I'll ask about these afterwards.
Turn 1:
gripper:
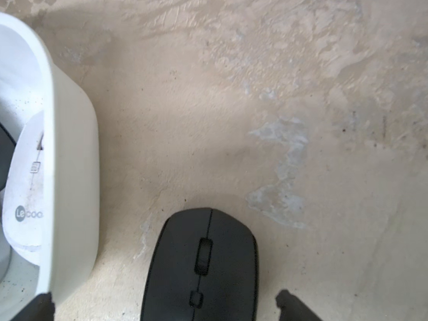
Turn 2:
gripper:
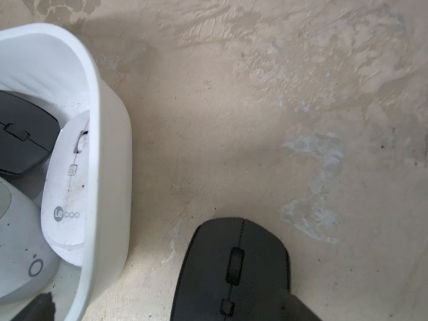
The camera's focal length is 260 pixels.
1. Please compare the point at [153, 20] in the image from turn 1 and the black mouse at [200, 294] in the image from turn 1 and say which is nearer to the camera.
the black mouse at [200, 294] in the image from turn 1
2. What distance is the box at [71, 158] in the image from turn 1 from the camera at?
around 12.2 centimetres
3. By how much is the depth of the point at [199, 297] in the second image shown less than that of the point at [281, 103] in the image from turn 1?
2.8 centimetres
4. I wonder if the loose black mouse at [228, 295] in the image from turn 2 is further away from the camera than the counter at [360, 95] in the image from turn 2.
nope
